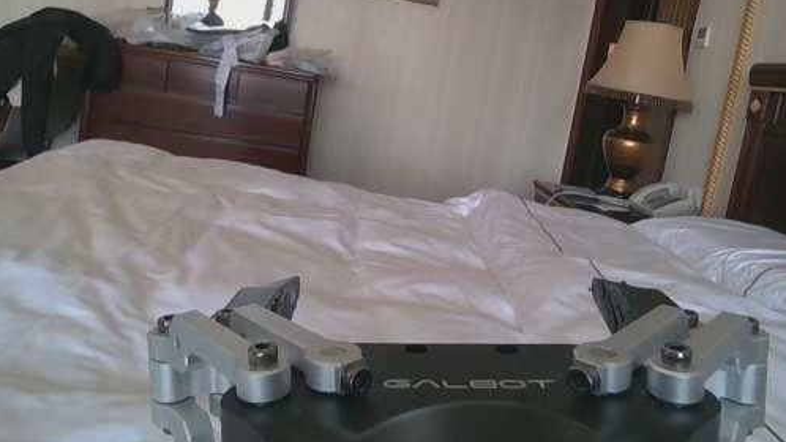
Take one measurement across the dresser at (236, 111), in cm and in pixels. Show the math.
Real span ≈ 102.7 cm
Endpoints: (111, 92), (311, 123)
Span in the image = √((311 − 111)² + (123 − 92)²) = 202 px
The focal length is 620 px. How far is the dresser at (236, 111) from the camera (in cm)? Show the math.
Depth = focal length × real span / span in the image = 620 × 102.7 / 202 = 315.2 cm
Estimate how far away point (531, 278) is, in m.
1.070
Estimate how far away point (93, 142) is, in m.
1.727
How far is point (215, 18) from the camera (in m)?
3.518
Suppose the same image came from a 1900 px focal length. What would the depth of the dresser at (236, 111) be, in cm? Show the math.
Depth = focal length × real span / span in the image = 1900 × 102.7 / 202 = 966.0 cm
